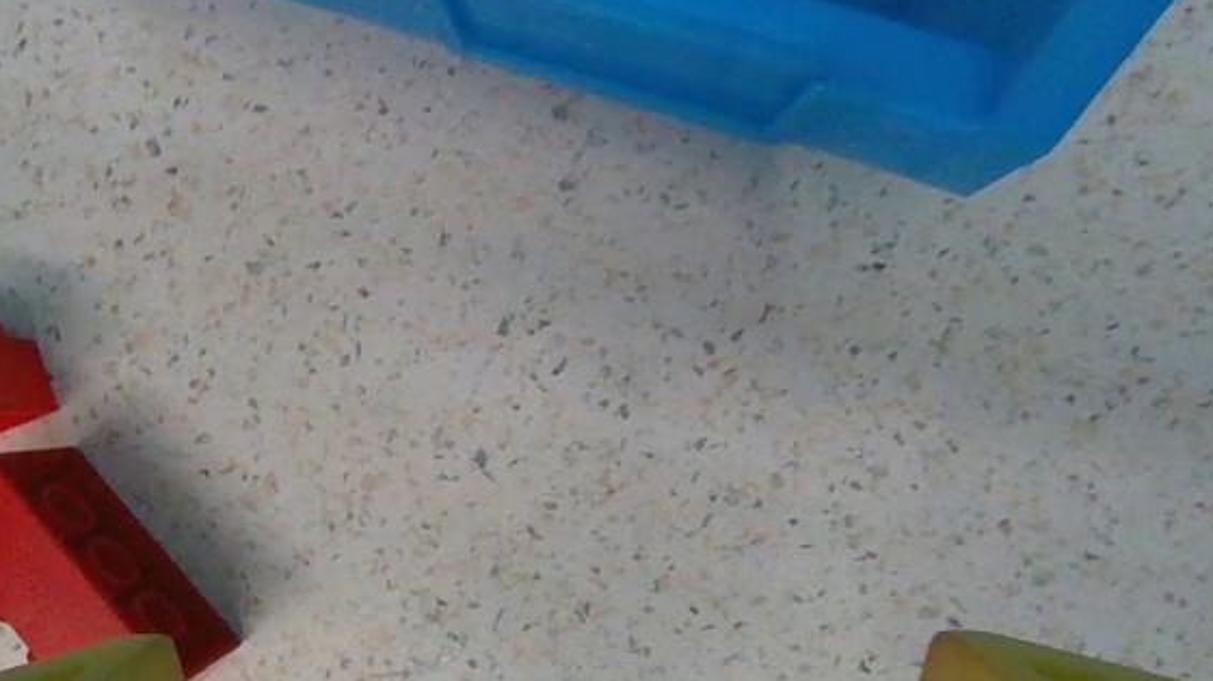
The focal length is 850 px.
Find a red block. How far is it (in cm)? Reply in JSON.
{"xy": [65, 565], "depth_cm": 17.1}
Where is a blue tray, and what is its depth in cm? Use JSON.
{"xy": [911, 7], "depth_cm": 19.4}
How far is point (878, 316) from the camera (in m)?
0.195
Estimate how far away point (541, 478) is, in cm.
19.8
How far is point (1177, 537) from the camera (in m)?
0.188
